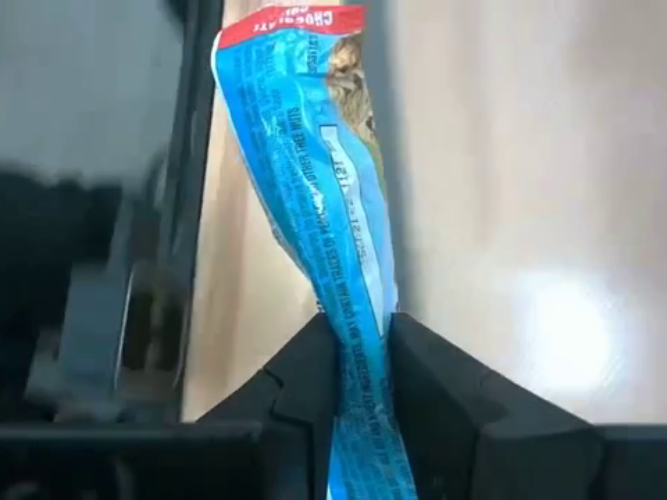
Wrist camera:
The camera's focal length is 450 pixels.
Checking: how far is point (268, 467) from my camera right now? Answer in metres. 0.038 m
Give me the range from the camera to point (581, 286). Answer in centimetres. 20.1 cm
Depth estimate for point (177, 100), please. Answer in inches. 10.2 in
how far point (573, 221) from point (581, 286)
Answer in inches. 1.2 in
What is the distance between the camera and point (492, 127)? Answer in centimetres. 23.1 cm
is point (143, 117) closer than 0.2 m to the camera Nope
